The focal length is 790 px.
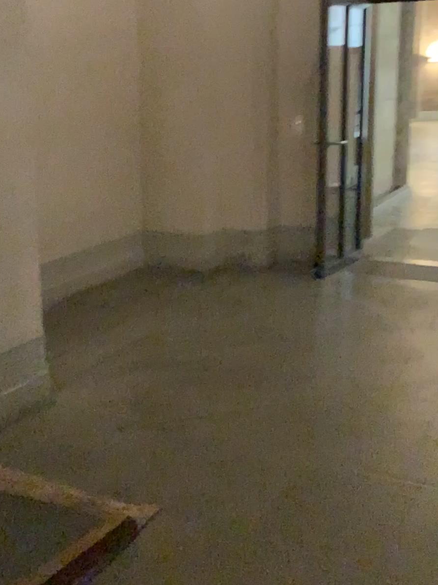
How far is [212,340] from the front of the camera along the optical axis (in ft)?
15.2

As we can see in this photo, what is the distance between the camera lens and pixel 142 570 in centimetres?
254

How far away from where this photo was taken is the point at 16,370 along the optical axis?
11.8 ft

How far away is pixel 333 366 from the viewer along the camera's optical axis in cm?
423

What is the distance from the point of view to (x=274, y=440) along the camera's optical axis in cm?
342

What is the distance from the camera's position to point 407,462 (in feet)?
10.6

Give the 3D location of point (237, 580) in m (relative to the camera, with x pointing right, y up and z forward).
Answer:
(0.06, -0.88, 2.50)

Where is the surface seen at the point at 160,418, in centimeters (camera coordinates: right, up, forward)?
(-27, -57, 363)

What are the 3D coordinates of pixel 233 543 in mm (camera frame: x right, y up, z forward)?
(50, -825, 2684)

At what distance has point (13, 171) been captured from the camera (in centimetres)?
339

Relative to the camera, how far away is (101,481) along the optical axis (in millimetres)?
3075

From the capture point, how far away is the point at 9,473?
3030mm
